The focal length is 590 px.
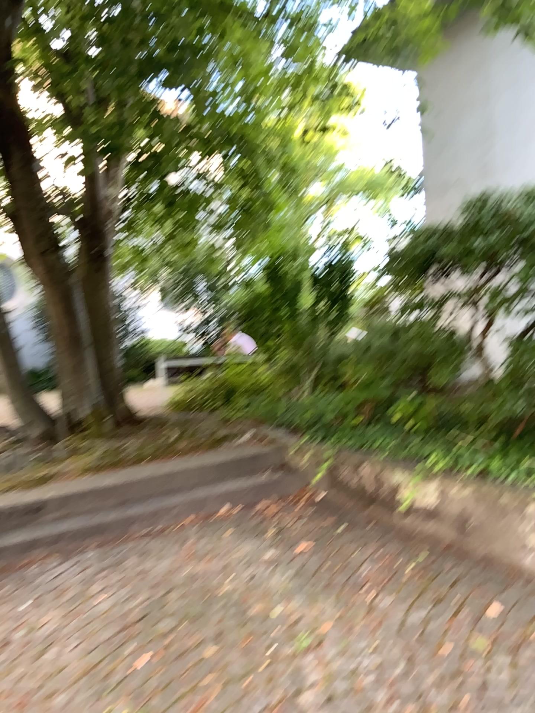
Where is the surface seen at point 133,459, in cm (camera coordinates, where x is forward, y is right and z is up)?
(460, -103, -86)

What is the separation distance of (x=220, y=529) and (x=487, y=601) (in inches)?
64.9

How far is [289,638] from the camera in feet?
7.62

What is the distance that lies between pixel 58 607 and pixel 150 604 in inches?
17.7

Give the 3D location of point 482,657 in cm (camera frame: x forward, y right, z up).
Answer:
(208, 76, -108)

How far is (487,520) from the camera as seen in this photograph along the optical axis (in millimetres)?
3156

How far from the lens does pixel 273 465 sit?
4.64 metres

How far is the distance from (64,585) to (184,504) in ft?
3.62

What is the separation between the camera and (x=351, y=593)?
2635 mm

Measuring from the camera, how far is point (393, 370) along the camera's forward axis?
4660mm

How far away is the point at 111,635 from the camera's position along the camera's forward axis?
249 cm

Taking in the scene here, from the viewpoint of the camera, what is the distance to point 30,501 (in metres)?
3.86

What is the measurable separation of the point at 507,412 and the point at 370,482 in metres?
1.22

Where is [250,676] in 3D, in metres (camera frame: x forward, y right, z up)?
(2.10, -0.06, -1.17)

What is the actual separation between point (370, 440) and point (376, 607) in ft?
5.65

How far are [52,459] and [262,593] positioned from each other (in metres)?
2.57

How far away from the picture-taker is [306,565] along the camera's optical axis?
2.96 metres

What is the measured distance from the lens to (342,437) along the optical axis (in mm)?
4320
